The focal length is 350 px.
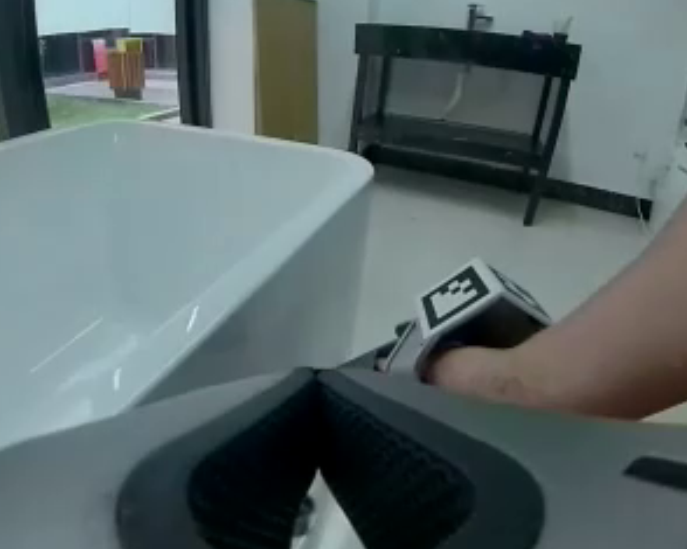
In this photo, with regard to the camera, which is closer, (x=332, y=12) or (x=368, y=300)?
(x=368, y=300)

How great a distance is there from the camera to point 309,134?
202.4cm

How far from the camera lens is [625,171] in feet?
5.72

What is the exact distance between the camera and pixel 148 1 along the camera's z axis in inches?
42.35

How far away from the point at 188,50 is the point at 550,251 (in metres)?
1.94

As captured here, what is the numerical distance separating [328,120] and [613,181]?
70.49 inches

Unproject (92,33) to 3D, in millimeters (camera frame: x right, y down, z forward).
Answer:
(-978, -891, 949)

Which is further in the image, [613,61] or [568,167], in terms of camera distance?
[568,167]

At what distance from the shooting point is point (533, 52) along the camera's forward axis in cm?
121.9

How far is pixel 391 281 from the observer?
1.25 metres

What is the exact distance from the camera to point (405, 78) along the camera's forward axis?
6.322 ft

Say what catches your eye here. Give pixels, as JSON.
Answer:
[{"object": "black table", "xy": [463, 71]}, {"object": "tub", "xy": [22, 281]}]

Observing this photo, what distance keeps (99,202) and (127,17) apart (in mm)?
980

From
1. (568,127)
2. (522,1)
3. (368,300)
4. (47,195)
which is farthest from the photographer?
(568,127)

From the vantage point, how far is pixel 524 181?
79.30 inches

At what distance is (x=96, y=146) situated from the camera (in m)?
0.68

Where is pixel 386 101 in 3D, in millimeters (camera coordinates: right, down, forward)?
(294, -1081, 2048)

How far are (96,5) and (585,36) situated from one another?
237.2 cm
